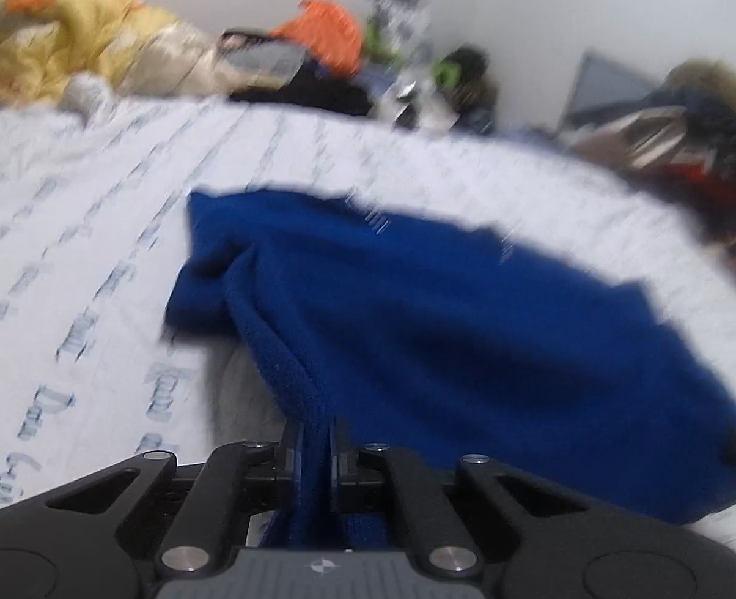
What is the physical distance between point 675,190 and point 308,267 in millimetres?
1901

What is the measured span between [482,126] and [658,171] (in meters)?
0.980

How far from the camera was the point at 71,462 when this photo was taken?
16.9cm

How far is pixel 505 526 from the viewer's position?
6.7 cm

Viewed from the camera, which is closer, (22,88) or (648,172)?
(22,88)

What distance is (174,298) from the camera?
0.254m

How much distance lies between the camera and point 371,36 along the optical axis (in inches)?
90.34

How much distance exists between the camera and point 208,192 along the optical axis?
390 mm

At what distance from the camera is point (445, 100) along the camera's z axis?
42.90 inches

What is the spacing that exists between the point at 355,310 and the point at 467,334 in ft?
0.233

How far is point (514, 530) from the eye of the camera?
6.5 cm

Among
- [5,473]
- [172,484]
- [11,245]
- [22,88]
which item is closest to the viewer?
[172,484]

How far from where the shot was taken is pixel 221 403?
0.739 feet

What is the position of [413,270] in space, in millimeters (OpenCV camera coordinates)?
(34, -21, 335)

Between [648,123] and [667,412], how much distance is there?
171.8 cm

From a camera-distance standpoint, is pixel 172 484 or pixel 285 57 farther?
pixel 285 57

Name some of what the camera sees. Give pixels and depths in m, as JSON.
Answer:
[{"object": "blue sweater", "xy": [480, 325], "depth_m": 0.282}, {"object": "bed", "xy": [20, 275], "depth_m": 0.256}]

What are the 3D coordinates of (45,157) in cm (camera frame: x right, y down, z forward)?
(-35.1, -16.4, 39.6)
